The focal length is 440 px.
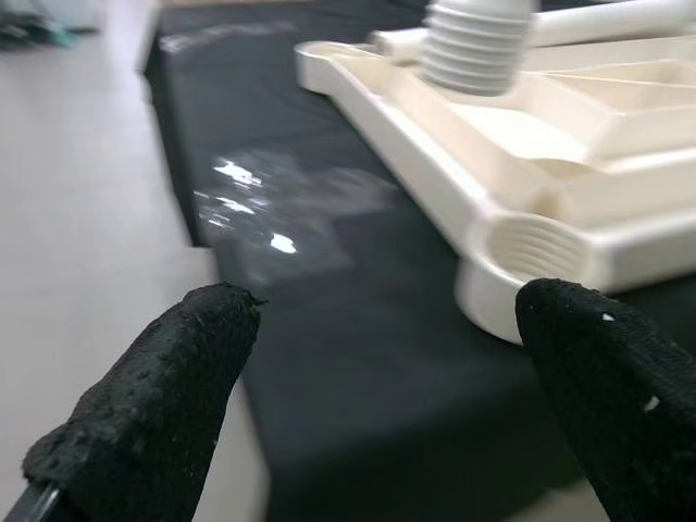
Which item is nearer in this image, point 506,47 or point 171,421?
point 171,421

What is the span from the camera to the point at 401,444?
0.546 ft

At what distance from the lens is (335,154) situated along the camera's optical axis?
1.124ft

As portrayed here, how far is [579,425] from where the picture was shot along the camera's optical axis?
7.7 centimetres

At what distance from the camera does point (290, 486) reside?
0.16 meters

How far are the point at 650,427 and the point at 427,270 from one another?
18.0 centimetres

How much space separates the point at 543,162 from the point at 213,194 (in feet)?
0.68

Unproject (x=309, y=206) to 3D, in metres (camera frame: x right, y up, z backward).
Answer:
(-0.029, 0.035, -0.288)

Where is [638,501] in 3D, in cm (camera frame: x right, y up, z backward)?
(4.0, -3.4, -6.3)

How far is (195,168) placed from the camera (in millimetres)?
327

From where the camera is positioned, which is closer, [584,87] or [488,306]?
[488,306]

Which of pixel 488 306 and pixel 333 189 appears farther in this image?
pixel 333 189

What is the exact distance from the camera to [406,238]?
0.862 ft

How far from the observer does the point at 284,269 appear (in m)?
0.24

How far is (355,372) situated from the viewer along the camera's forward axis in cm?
18.9

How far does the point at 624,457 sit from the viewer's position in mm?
66

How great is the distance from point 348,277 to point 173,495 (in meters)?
0.17

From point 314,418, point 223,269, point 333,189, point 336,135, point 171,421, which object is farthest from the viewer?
point 336,135

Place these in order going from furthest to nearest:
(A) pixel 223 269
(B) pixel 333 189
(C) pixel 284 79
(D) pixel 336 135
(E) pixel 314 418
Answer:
(C) pixel 284 79
(D) pixel 336 135
(B) pixel 333 189
(A) pixel 223 269
(E) pixel 314 418

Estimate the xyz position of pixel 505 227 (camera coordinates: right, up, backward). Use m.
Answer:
(0.065, 0.014, -0.194)

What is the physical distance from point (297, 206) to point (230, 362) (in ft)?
0.68

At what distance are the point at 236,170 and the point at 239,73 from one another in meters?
0.21

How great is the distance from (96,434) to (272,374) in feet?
0.45
